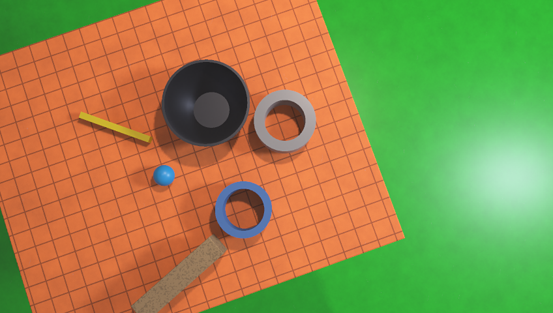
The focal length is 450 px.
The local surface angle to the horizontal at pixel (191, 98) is 47°.
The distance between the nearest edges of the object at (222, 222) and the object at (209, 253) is 2.4 centimetres.
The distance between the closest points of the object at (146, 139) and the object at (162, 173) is 5.1 centimetres.
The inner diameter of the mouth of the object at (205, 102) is 14.9 centimetres.
